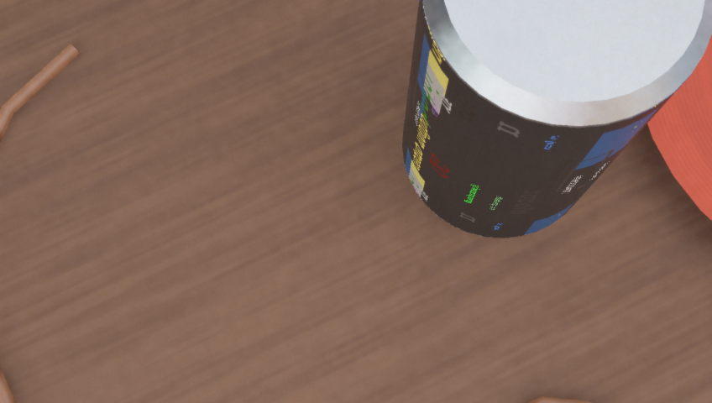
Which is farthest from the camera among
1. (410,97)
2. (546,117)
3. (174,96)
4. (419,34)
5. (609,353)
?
(174,96)

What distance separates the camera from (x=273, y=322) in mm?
302

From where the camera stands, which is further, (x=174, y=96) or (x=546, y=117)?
(x=174, y=96)

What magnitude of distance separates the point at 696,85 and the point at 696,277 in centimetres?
6.6

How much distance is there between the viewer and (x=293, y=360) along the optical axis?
29.9 centimetres

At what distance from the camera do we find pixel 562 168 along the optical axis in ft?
0.739

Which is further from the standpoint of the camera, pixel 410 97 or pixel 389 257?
pixel 389 257

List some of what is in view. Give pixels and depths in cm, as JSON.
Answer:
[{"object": "can", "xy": [536, 100], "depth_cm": 19.2}]

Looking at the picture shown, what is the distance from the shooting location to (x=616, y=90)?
19.2 centimetres

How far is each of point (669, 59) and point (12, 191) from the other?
8.86 inches

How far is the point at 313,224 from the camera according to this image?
1.018ft

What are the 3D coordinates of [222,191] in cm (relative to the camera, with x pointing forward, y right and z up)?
(31.4, -4.6, 0.4)

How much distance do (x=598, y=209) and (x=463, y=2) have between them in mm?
136

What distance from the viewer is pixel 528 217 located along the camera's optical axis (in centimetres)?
27.6

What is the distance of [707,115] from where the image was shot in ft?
1.011

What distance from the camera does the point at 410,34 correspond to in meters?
0.328

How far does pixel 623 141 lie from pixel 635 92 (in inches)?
1.10

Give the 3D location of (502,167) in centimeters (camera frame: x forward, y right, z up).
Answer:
(23.0, 3.7, 0.9)
